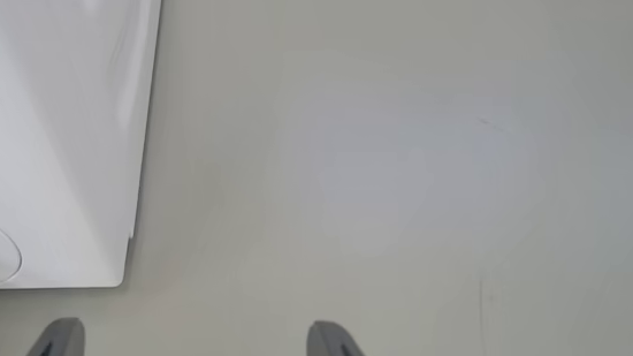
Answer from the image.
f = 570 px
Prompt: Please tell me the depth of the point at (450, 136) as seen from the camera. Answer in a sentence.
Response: The camera is separated from the point at (450, 136) by 18.1 inches.

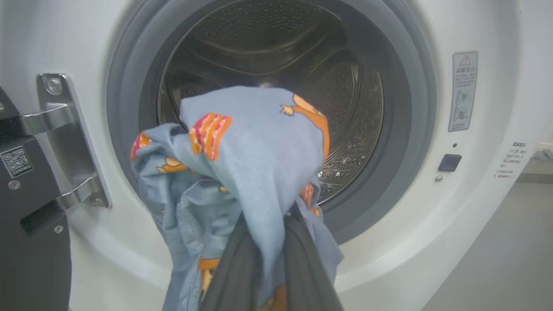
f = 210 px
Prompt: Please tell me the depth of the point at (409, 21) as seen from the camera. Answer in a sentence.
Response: The camera is separated from the point at (409, 21) by 6.7 inches.

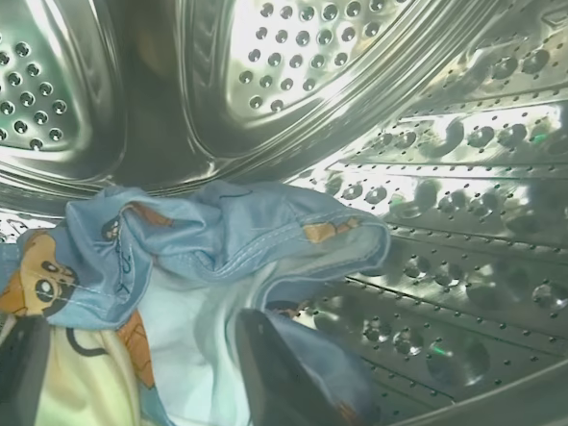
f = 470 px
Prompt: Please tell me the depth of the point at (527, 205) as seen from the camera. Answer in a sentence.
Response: The camera is separated from the point at (527, 205) by 10.6 inches.

